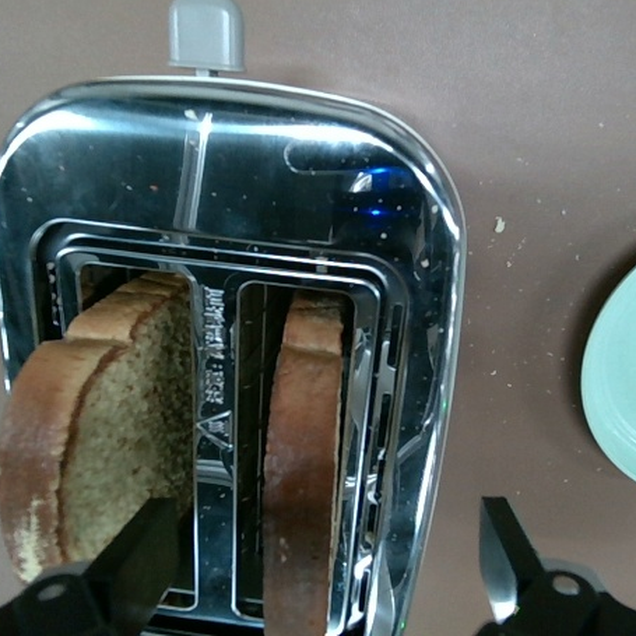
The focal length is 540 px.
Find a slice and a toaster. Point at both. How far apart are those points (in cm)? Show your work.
Slice: at (305, 406), depth ~ 14.6 cm
Toaster: at (252, 189), depth ~ 15.4 cm
Offset in the image plane ~ 6.2 cm
Depth offset = 15.4 - 14.6 = 0.8 cm
Distance = sqrt(offset in the image plane**2 + depth offset**2) = sqrt(6.2**2 + 0.8**2) = 6.3 cm
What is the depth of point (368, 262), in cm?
15.9
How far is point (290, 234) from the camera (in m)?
0.157
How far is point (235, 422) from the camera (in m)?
0.182
